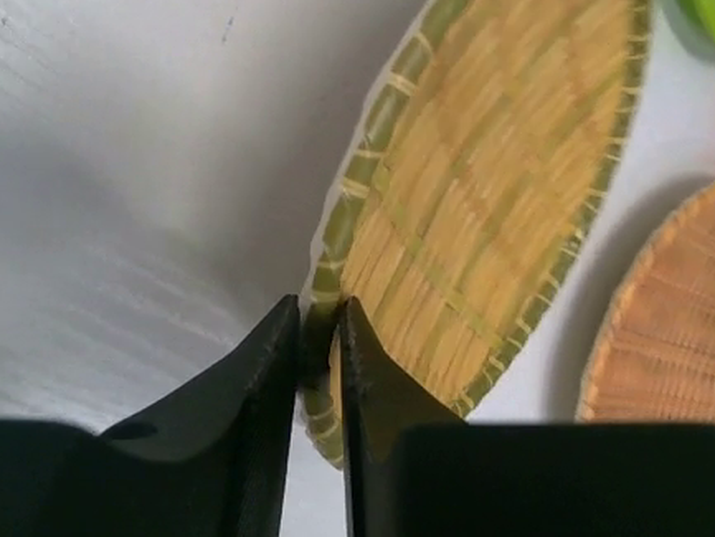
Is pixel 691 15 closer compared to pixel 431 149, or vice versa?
pixel 431 149

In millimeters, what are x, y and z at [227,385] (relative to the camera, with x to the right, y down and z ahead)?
(-18, 16, 92)

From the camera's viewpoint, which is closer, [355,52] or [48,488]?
[48,488]

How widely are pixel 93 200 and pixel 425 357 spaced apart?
0.112 meters

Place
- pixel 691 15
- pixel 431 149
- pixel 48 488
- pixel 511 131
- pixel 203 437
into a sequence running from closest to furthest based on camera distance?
pixel 48 488 < pixel 203 437 < pixel 431 149 < pixel 511 131 < pixel 691 15

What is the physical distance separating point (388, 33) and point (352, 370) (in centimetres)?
12.3

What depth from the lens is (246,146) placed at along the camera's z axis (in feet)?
0.569

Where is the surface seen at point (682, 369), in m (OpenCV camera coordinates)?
(0.166, 0.051, 0.335)

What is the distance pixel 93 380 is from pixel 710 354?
31.2cm

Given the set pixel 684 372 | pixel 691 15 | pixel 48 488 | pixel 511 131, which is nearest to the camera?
pixel 48 488

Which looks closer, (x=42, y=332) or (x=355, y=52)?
(x=42, y=332)

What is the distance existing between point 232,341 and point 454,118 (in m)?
0.090

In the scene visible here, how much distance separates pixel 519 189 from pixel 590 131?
0.036 meters

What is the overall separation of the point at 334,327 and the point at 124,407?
2.78 inches

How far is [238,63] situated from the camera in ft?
0.541

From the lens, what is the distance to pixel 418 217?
186mm

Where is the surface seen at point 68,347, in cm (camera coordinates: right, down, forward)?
(-7.3, 2.0, 16.2)

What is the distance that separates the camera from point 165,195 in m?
0.165

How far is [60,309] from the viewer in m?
0.158

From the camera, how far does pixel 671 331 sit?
318mm

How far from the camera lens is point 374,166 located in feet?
0.443

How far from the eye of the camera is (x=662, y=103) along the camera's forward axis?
280 millimetres

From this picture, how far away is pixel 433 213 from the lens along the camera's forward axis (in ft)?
0.625
